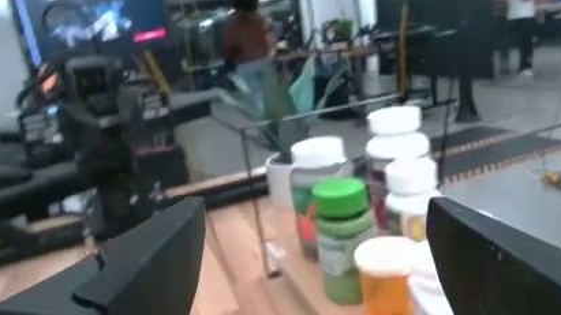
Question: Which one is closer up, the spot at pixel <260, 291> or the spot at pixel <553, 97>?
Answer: the spot at pixel <260, 291>

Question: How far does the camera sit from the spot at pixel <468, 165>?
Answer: 308 centimeters

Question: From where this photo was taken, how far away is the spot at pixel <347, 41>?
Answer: 478 centimeters

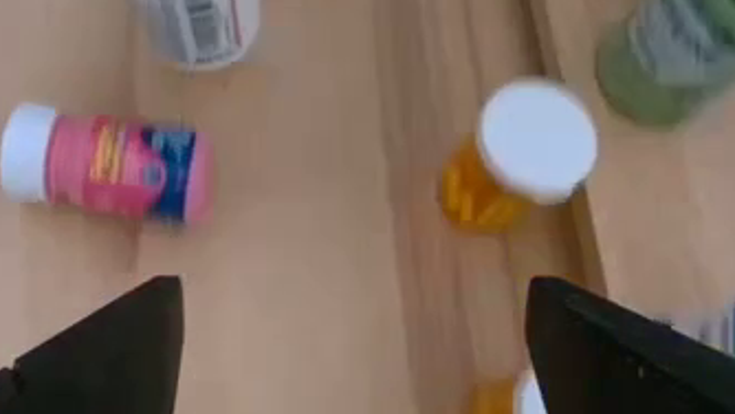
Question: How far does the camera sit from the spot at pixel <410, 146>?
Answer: 33 centimeters

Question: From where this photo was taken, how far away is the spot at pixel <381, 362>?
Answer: 30 centimeters

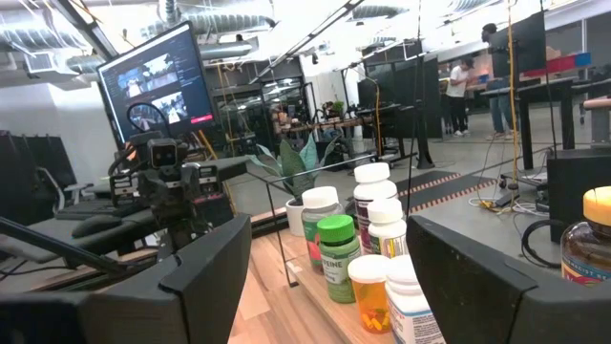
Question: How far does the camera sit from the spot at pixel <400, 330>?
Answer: 26 centimeters

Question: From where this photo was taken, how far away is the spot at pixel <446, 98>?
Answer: 459 centimeters

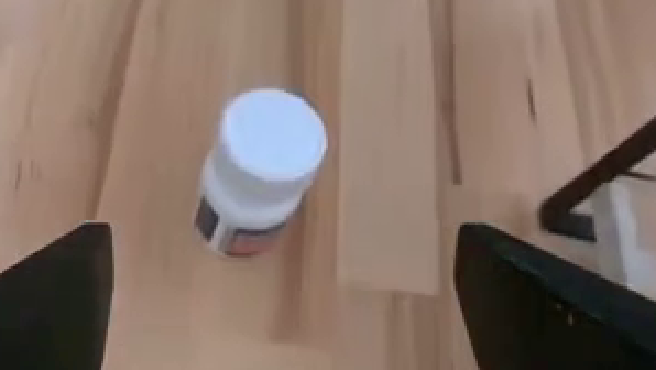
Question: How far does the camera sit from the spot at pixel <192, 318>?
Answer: 25 centimeters

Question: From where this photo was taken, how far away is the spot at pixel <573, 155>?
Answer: 33 centimeters

